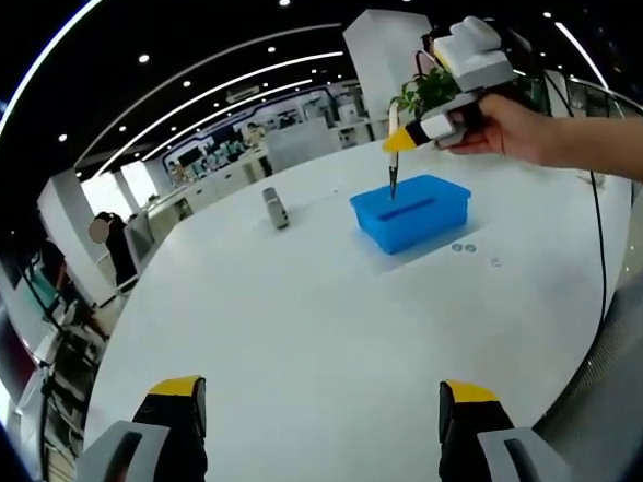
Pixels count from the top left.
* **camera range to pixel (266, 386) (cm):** 19.5
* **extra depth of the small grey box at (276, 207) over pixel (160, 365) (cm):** 21.6
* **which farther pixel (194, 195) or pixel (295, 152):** pixel (194, 195)
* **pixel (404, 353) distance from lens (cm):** 18.6
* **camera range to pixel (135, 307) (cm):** 43.6
